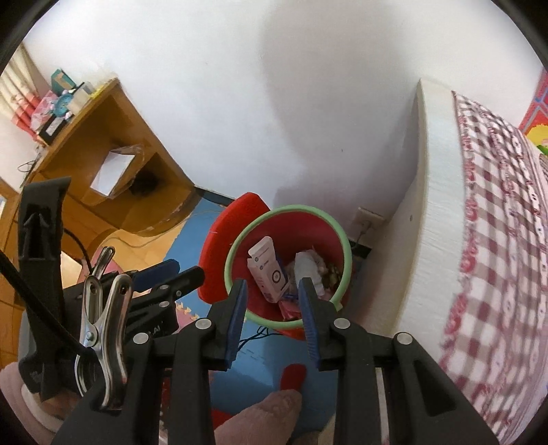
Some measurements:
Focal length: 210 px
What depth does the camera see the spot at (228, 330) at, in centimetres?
7.8 cm.
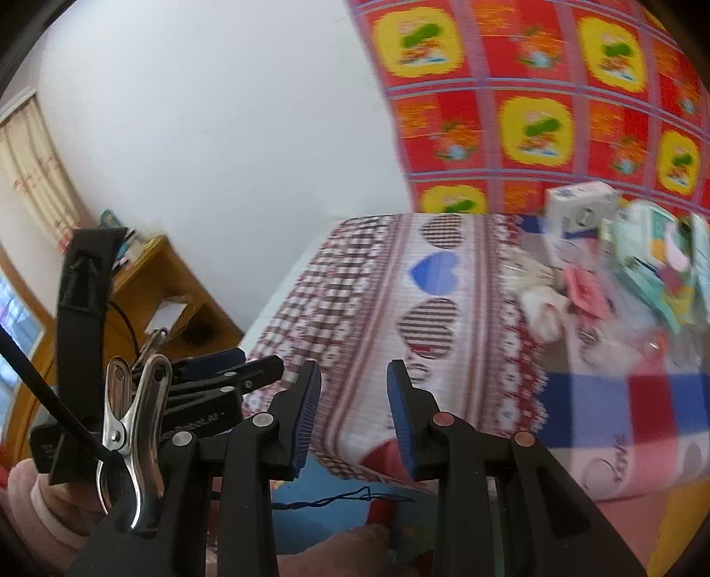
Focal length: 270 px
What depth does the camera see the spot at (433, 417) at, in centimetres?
7.9 cm.
